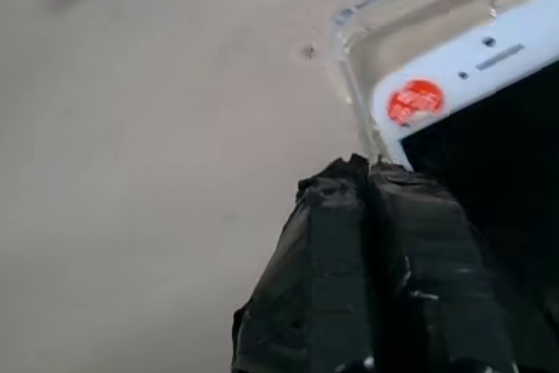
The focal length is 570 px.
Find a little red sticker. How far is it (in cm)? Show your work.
Pixel: (415, 101)
Edges: (387, 110), (441, 90)
Apparent size = √((441 − 387)² + (110 − 90)²) = 58 px
True size ≈ 1.2 cm
Depth = focal length × true size / apparent size = 570 × 1.2 / 58 = 11.8 cm
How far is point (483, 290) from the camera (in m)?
0.06
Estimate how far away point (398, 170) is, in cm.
10.0
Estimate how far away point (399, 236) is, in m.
0.07
